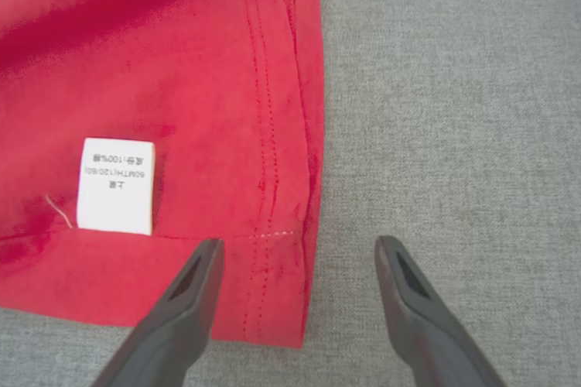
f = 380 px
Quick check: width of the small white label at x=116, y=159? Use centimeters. Around 2.6 cm.
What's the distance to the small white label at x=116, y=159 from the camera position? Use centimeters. Around 13.1 cm.
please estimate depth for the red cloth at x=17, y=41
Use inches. Around 5.2 in.
